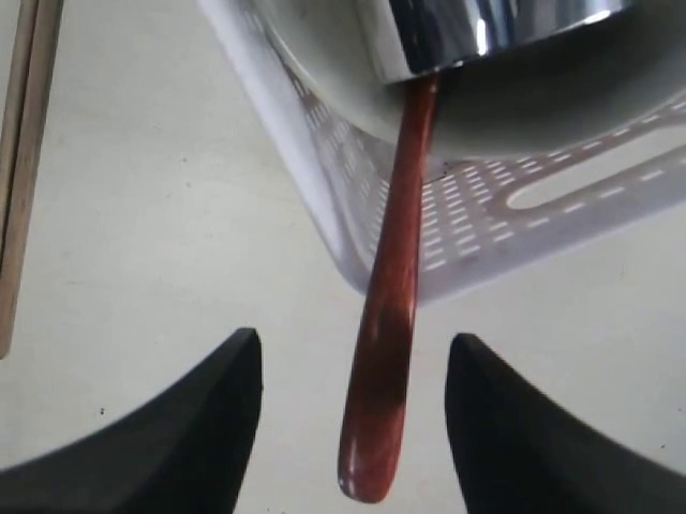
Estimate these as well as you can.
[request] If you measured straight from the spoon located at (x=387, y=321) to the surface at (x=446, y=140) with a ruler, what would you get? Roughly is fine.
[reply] approx. 5 cm
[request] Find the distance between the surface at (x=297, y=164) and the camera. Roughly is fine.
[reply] approx. 13 cm
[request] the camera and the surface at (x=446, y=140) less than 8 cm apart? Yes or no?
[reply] no
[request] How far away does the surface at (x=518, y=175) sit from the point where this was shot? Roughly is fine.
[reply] approx. 17 cm
